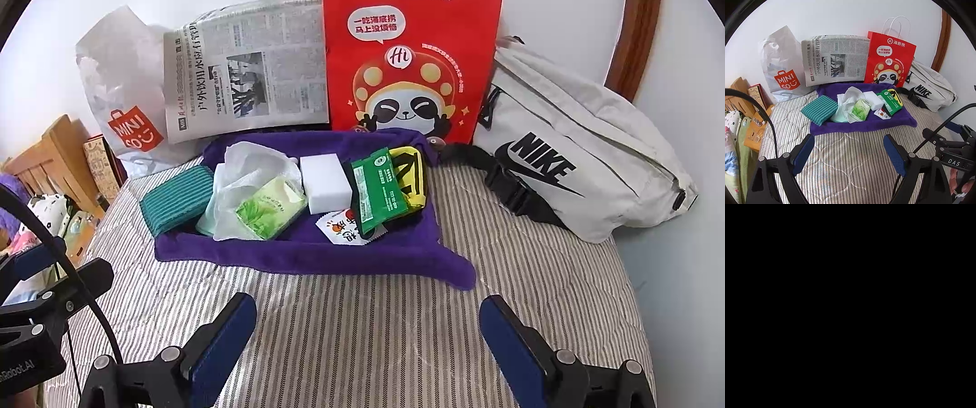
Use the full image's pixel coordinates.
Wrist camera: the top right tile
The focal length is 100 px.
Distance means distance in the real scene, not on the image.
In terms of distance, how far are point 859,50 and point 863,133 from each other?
318 millimetres

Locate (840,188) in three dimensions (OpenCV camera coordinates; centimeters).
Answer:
(-2.3, 20.5, 18.4)

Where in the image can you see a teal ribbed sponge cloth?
[820, 109]

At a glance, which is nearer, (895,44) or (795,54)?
(795,54)

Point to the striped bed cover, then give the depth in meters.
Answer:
[850, 164], 0.235 meters

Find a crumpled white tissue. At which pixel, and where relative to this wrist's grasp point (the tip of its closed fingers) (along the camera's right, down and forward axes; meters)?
[849,100], offset (0.001, -0.064, 0.206)

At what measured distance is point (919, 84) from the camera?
0.385m

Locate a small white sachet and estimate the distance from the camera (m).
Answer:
(881, 113), 0.350 m

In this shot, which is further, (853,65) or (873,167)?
(853,65)

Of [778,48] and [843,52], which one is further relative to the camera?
[843,52]

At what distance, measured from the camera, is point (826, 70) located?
37.2 centimetres

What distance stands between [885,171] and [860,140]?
0.128 metres

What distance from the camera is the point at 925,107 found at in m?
0.407

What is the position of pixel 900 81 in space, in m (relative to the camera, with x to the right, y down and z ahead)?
(0.277, -0.147, 0.447)

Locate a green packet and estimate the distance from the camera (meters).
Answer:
(889, 100), 0.366 meters

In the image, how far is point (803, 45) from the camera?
28.3cm

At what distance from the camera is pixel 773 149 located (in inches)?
9.06

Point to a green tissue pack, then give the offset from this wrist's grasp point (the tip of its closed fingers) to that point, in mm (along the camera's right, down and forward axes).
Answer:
[860,110], offset (40, -28, 193)

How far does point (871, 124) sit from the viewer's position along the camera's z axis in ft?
0.966

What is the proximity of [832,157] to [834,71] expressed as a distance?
330 millimetres

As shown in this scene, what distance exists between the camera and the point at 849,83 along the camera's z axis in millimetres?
423

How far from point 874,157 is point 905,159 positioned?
0.214 m

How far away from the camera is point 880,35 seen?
280mm
